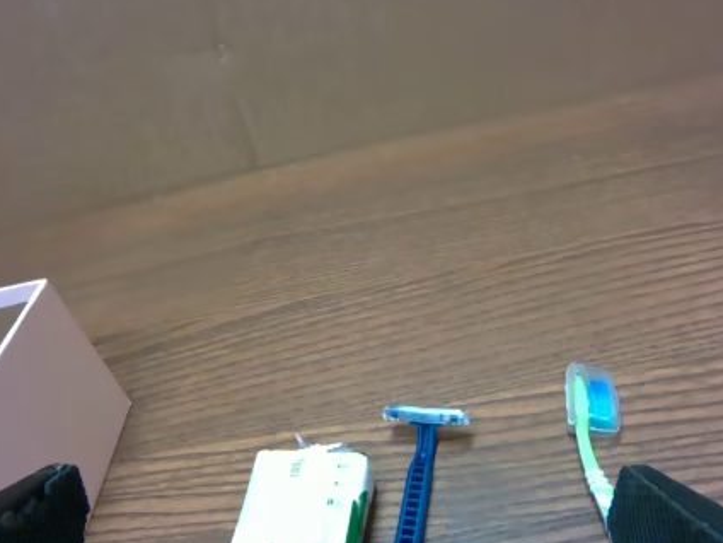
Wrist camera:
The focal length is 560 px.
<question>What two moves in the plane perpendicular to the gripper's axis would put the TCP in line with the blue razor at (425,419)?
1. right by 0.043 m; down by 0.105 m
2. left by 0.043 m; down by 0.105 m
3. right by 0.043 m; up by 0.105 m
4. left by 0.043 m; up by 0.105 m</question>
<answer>1</answer>
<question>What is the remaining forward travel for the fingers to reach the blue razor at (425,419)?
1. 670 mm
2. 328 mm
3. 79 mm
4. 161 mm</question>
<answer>4</answer>
